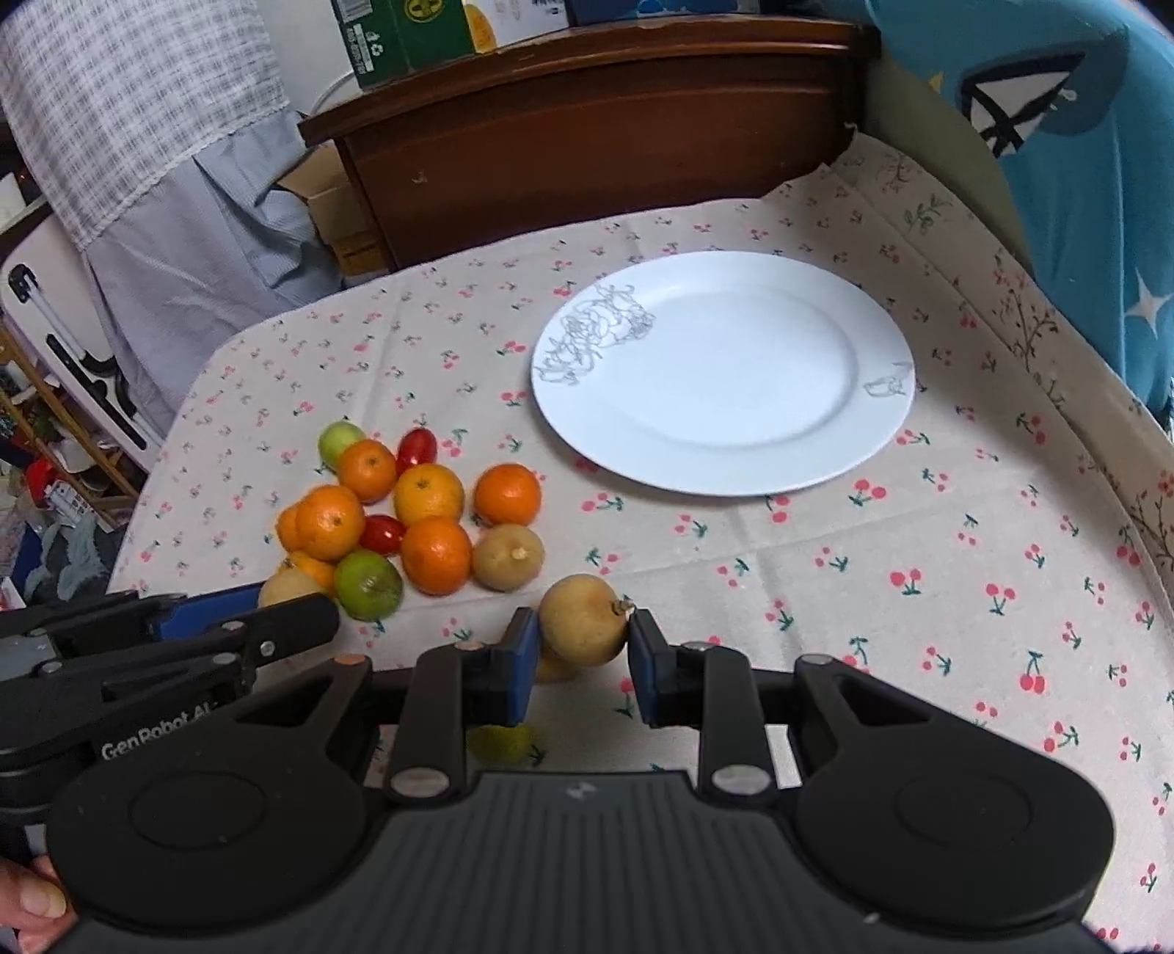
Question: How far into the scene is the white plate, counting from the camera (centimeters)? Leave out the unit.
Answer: 27.7

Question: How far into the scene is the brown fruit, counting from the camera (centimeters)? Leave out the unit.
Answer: 21.0

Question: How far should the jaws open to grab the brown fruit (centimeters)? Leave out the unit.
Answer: 2.9

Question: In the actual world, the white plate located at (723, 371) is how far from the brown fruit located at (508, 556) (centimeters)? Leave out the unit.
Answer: 15.1

